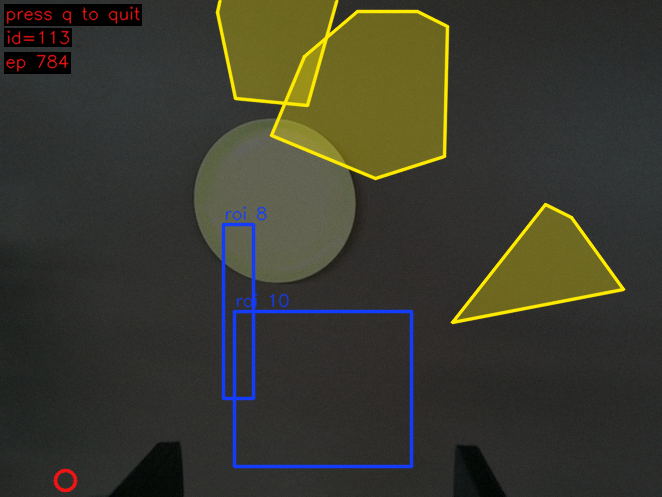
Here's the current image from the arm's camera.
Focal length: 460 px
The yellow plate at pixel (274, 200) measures 18.7cm across.
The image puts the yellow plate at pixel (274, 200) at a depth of 53.8cm.
